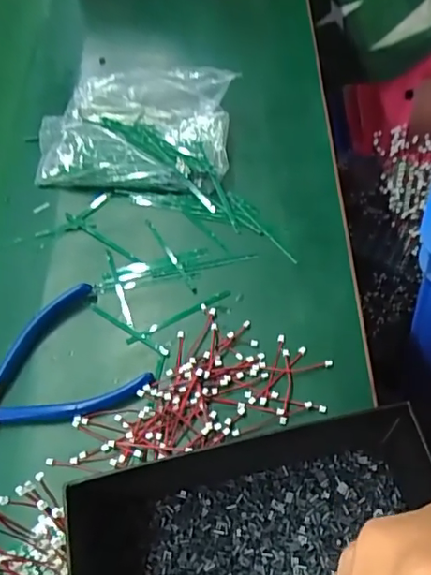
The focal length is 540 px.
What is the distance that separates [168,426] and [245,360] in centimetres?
7.3

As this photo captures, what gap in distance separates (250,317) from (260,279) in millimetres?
38

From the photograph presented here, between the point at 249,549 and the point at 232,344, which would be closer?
the point at 249,549

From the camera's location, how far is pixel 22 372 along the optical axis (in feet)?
1.360

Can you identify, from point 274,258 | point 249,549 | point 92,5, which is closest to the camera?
point 249,549

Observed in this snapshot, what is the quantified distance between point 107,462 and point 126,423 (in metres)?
0.030

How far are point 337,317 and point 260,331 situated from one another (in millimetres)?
60

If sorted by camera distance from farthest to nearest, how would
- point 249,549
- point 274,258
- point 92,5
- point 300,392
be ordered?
1. point 92,5
2. point 274,258
3. point 300,392
4. point 249,549

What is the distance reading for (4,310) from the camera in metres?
0.456

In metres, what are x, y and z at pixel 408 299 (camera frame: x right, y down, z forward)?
(0.296, 0.017, 0.806)

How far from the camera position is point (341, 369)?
0.379 meters

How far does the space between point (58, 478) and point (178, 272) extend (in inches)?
7.09

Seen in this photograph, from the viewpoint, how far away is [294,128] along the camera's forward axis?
54.4cm

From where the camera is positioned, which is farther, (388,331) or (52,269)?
(388,331)

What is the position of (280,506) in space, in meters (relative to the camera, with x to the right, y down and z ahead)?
(0.036, 0.125, 0.292)

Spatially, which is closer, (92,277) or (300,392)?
(300,392)

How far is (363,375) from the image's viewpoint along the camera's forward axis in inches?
14.74

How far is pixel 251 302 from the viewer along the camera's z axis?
1.388 feet

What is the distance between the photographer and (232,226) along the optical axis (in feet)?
1.551

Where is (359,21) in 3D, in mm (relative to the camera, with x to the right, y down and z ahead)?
(260, -471, 1010)

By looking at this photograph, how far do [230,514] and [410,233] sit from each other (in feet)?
1.836

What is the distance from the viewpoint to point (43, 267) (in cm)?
47.4

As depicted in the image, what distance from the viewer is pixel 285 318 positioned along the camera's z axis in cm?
40.9
